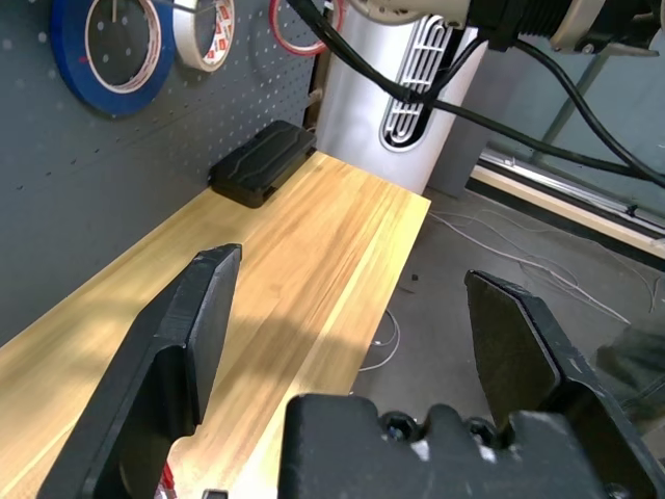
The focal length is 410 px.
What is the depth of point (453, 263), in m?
1.53
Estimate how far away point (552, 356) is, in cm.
8.5
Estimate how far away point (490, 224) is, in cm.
182.9
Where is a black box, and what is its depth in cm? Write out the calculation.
Location: (259, 165)
Opposite edges: (244, 143), (283, 182)
Size in the image = √((283 − 244)² + (182 − 143)²) = 55 px
Actual size ≈ 8.2 cm
Distance from the camera = focal length × actual size ÷ size in the image = 410 × 8.2 ÷ 55 = 61.1 cm
